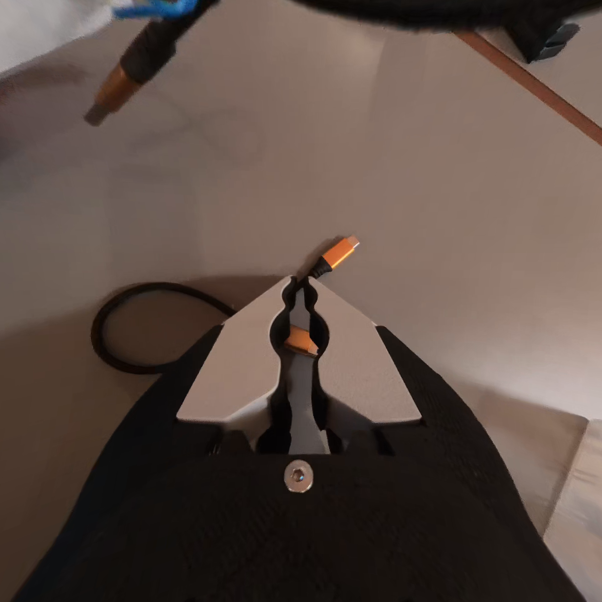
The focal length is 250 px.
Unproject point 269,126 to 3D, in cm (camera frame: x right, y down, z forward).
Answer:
(-2.2, -12.2, 17.7)

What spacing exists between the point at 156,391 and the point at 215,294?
8.4 centimetres

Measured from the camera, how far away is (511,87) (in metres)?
0.224

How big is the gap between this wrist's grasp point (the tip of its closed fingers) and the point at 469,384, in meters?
0.129

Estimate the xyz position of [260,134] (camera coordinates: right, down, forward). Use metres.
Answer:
(-0.028, -0.115, 0.175)

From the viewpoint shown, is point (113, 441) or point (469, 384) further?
point (469, 384)

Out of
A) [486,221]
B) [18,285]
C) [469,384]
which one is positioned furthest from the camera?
[486,221]

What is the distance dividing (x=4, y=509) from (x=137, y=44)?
193mm

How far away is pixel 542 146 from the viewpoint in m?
0.216

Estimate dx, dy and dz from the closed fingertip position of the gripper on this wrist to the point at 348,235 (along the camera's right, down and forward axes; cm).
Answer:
(3.3, -3.1, 1.8)

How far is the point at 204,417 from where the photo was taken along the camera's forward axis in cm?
6.5

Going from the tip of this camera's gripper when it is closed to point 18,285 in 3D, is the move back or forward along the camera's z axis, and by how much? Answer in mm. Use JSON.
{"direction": "back", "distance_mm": 19}

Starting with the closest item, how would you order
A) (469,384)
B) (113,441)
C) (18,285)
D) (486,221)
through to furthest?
1. (113,441)
2. (18,285)
3. (469,384)
4. (486,221)

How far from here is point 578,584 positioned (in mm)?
147

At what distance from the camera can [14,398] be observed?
12.4cm

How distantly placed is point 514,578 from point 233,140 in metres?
0.215

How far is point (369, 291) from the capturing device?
16.6 cm

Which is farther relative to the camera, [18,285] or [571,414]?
[571,414]

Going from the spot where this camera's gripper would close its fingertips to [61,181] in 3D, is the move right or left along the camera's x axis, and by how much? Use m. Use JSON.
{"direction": "left", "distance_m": 0.140}

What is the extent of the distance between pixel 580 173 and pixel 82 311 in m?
0.384

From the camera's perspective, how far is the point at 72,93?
0.521ft

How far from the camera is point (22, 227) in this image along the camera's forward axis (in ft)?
0.458

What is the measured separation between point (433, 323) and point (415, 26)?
15.5cm

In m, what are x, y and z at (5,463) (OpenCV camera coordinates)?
(-0.139, 0.076, 0.119)

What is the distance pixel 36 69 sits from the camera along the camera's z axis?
0.518ft

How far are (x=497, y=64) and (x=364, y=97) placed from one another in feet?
0.466

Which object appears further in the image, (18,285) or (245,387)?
(18,285)
